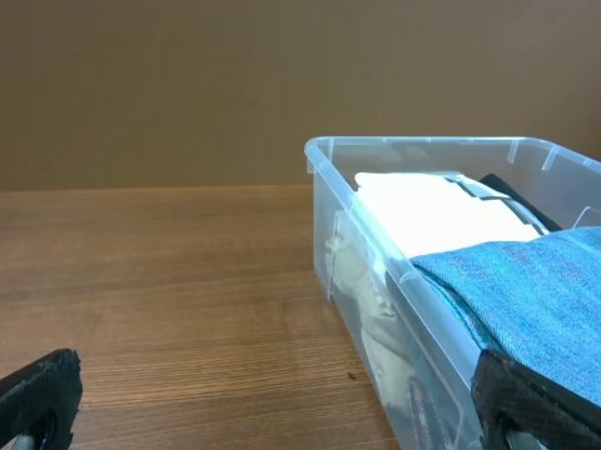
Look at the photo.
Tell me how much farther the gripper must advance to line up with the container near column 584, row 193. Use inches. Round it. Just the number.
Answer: 12
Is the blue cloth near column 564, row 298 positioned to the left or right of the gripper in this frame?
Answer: right
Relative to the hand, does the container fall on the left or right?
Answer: right
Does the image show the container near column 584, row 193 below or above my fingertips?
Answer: above
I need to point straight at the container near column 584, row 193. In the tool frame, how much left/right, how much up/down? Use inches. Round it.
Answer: right: 12 / down: 3
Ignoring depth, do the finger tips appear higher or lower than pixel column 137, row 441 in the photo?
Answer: higher
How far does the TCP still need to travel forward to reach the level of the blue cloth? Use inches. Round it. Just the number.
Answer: 4
